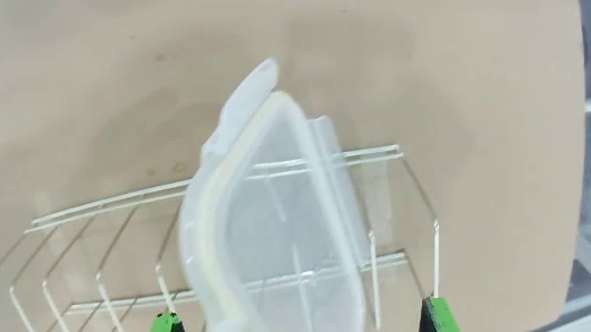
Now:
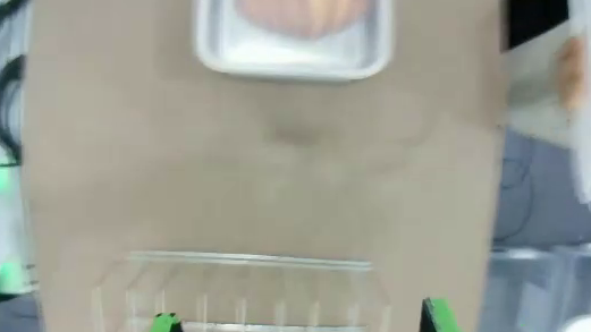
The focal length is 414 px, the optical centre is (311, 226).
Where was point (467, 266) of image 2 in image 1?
[558, 127]
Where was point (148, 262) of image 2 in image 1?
[64, 228]
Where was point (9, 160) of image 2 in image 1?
out of view
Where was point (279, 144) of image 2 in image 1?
out of view
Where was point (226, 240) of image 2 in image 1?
[152, 166]
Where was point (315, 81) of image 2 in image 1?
out of view
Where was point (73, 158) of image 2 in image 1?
out of view
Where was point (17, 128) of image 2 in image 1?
out of view
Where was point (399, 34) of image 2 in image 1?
out of view
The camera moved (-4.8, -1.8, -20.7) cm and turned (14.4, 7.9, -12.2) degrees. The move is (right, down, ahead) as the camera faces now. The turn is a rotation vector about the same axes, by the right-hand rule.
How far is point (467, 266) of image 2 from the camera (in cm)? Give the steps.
In image 1: (558, 127)
Lens distortion: too large to triangulate
Estimated depth ≈ 50.7 cm
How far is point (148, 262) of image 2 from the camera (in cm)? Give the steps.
In image 1: (64, 228)
Lens distortion: too large to triangulate
Estimated depth ≈ 46.9 cm
